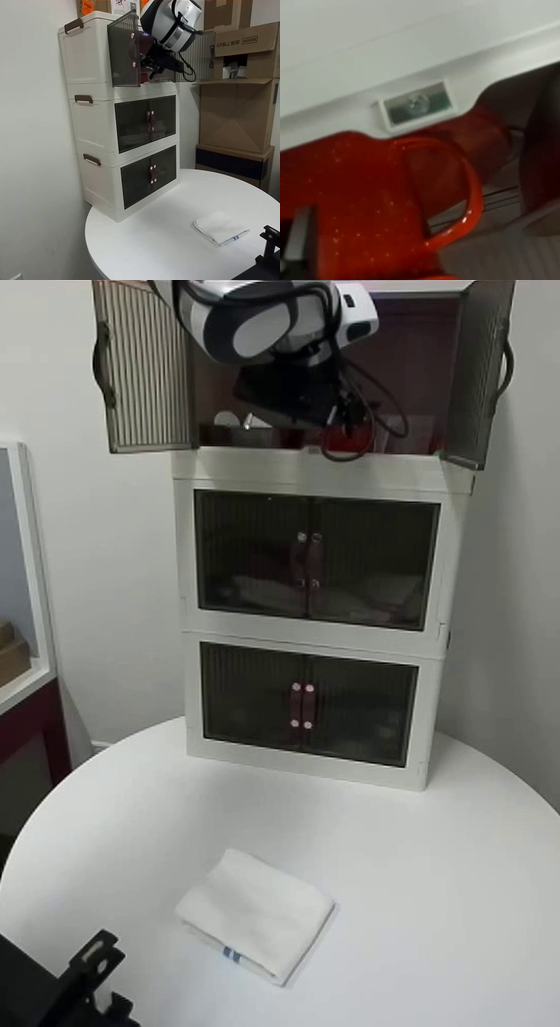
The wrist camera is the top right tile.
which one closer to camera, point [505, 101] or the red mug @ [354, 208]?

red mug @ [354, 208]

How far off is the red mug @ [354, 208] from point [358, 27] in cm? Leave out the unit.

8.7

is the camera less than 10 centimeters away from point [358, 27]
Write 1 for yes and 0 for no.

0

Guess how far point [330, 175] is from the lens. [cm] Leave out the unit.

20.7

For this image, determine the depth of point [393, 85]. [cm] Leave out the unit.

13.7

does point [454, 49] exceed 20 centimeters in distance from the camera
Write 1 for yes and 0 for no.

0

Report the depth value at point [500, 37]. [cm] Leave out the unit.

13.7

How much distance separates the camera from point [292, 101] in cm? Leave out the unit.

13.5

